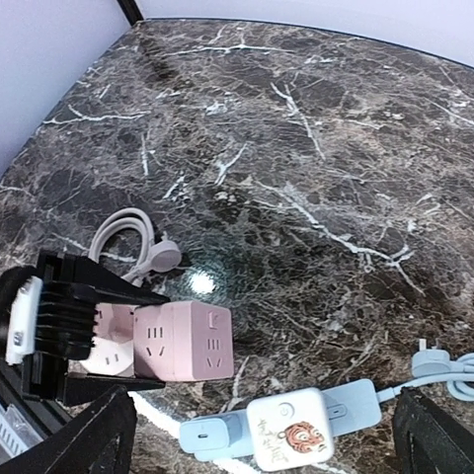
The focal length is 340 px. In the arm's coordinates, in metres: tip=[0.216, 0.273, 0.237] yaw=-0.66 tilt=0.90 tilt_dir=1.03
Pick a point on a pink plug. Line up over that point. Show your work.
Pink plug: at (182, 338)
Where the gripper would land: (297, 397)
Offset right in the picture: about -0.080 m
Offset up in the picture: about 0.042 m
Picture right, in the arm's axes = (cos(yaw), sin(yaw)) = (cos(-0.66), sin(-0.66)) = (0.790, -0.613)
Picture up, in the arm's axes = (-sin(yaw), cos(yaw)) = (0.613, 0.790)
Move = offset right * picture right + offset up * picture up = -0.080 * (0.790, -0.613) + 0.042 * (0.613, 0.790) = (-0.037, 0.082) m
New position = tip + move = (0.216, 0.273) + (-0.037, 0.082) = (0.179, 0.355) m
Distance to move = sqrt((-0.037)^2 + 0.082^2) = 0.090 m
Lined up before the move (within 0.02 m)? 0.090 >= 0.02, so no
